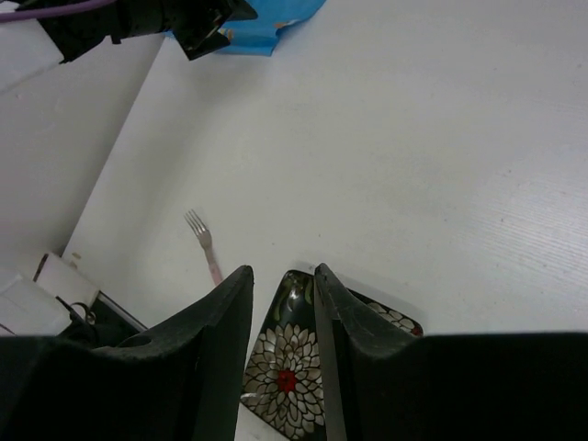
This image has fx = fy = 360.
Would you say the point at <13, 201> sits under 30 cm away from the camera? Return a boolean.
False

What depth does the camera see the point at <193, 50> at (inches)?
Maybe 20.8 in.

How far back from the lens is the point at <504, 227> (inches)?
15.9 in from the camera.

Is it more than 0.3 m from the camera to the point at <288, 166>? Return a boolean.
True

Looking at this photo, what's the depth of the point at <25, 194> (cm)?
Its depth is about 69.1 cm.

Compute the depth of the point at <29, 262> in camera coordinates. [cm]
It's about 74.8 cm away.

